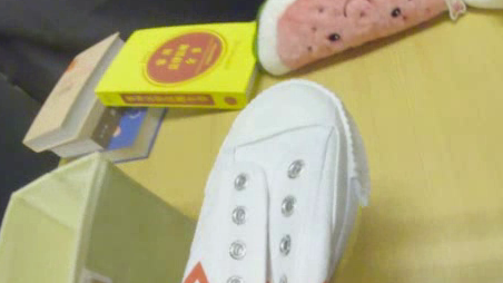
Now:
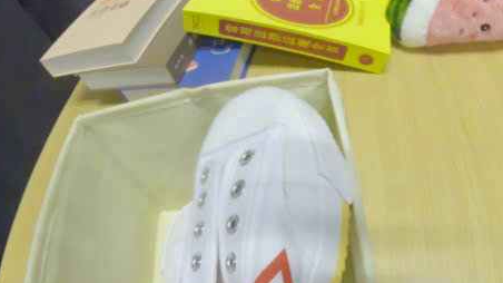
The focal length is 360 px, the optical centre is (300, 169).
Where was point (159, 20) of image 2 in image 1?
[89, 100]
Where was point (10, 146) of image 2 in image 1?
hidden
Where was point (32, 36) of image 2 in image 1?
[34, 108]
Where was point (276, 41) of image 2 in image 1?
[163, 101]
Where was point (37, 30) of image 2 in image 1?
[37, 102]
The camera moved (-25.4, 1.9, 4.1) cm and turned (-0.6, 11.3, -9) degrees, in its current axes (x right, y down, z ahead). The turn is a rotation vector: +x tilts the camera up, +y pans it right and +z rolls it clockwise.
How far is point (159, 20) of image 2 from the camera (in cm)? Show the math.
In image 1: (89, 100)
Lens distortion: too large to triangulate
Estimated depth ≈ 42.0 cm
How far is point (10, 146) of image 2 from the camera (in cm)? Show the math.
In image 1: hidden, so can't triangulate
Estimated depth ≈ 64.4 cm
